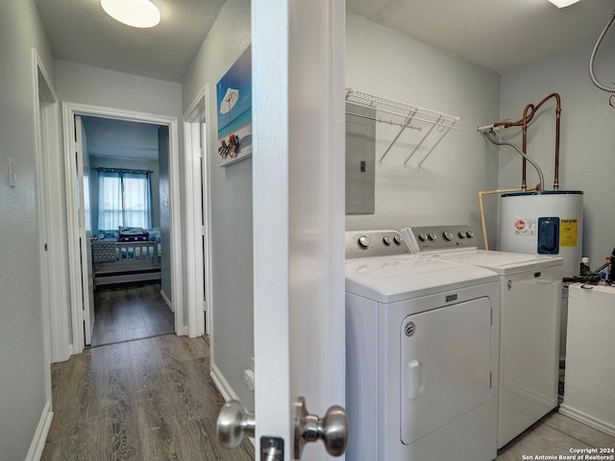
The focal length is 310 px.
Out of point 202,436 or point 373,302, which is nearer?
point 373,302

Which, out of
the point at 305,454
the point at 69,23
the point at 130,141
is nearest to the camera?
the point at 305,454

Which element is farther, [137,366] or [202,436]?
[137,366]

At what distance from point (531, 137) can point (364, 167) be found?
156 centimetres

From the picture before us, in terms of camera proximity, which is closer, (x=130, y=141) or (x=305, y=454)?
(x=305, y=454)

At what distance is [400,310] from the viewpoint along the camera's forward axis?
1004mm

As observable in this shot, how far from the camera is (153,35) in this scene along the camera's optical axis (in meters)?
2.11

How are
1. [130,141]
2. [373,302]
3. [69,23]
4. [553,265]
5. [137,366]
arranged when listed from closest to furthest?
[373,302] → [553,265] → [69,23] → [137,366] → [130,141]

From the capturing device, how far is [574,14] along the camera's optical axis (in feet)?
6.11

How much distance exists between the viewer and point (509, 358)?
137 cm

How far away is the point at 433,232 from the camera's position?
189 cm

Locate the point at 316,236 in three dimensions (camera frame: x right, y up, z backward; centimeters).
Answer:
(2, -1, -61)

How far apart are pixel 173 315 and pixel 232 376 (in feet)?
6.43

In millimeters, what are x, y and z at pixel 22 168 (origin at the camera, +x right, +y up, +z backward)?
(-1342, 292, -1445)

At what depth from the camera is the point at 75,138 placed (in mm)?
2602

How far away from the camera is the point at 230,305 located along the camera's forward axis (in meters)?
1.87

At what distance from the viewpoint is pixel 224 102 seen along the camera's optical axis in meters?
1.76

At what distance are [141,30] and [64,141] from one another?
3.75ft

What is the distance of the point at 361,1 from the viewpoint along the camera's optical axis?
1.77m

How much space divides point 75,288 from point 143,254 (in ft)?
10.2

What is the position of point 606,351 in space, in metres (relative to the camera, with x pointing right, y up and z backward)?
(1.56, -0.63, -1.60)

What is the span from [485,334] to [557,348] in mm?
766

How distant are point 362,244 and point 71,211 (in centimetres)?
242
